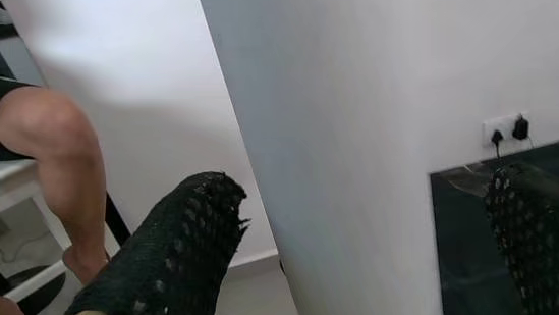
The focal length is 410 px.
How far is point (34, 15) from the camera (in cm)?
84.7
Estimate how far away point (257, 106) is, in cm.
8.0
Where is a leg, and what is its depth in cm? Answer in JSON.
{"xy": [44, 126], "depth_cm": 71.0}
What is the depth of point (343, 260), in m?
0.081
